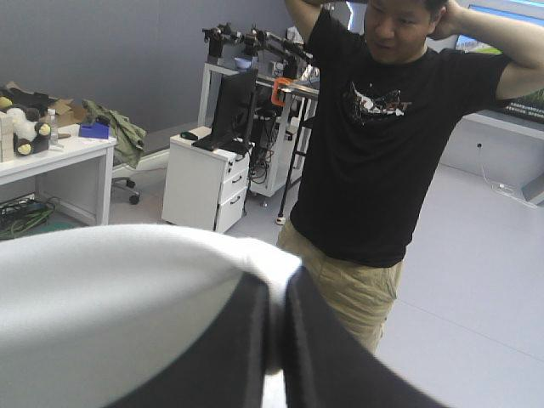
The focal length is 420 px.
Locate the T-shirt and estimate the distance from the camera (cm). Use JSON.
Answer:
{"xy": [367, 161], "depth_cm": 97.7}

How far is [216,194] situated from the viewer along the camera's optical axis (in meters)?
2.604

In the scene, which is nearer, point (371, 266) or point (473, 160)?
point (371, 266)

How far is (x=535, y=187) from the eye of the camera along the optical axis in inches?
181.80

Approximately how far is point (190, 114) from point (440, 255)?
265.2 centimetres

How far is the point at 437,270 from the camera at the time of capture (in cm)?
299.1

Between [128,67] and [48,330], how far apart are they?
344.9 centimetres

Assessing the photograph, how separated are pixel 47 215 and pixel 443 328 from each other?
2452 millimetres

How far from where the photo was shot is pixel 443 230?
3636 millimetres

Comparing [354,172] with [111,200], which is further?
[111,200]

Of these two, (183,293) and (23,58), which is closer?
(183,293)

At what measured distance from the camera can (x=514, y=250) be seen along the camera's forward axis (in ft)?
11.676

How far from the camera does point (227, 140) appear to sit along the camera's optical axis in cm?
261.3

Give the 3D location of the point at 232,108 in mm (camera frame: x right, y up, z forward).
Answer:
(-229, 445, 2473)

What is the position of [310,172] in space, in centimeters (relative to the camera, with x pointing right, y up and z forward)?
(10.4, 2.9, 111.2)

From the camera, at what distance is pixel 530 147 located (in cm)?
463.7

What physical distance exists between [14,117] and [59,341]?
2118mm

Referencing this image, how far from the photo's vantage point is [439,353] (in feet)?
7.159
